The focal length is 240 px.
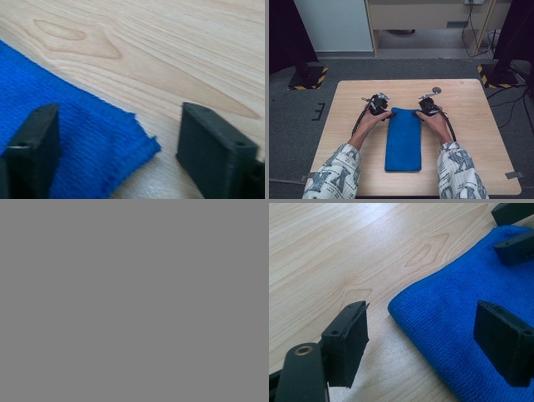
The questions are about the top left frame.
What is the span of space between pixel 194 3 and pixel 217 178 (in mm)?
111

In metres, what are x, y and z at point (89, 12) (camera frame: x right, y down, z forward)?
(-0.027, -0.053, 0.148)

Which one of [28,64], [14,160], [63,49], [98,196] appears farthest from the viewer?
[63,49]

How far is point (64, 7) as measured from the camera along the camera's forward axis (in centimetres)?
15.0

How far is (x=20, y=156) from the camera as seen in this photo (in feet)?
0.202

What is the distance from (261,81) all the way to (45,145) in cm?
10.7

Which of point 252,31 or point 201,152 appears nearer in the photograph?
point 201,152

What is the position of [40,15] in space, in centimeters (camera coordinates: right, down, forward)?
(-5.8, -5.3, 14.7)

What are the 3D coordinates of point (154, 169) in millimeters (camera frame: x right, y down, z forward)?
(9, 30, 106)

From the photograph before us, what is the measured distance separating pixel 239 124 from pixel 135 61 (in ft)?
0.191

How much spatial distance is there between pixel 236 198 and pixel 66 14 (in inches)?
5.14

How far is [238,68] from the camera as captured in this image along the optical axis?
13.0 cm

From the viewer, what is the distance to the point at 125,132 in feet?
0.299

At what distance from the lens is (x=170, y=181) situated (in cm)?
10.4

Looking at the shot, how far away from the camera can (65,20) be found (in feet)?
0.476

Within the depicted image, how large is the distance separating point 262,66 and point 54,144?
108 millimetres

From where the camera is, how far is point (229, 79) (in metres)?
0.127

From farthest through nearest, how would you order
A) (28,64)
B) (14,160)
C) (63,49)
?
(63,49), (28,64), (14,160)

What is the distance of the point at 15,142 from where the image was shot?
63 mm

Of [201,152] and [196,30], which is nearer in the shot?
[201,152]

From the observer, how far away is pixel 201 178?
8.1 centimetres

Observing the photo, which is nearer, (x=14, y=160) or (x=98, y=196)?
(x=14, y=160)
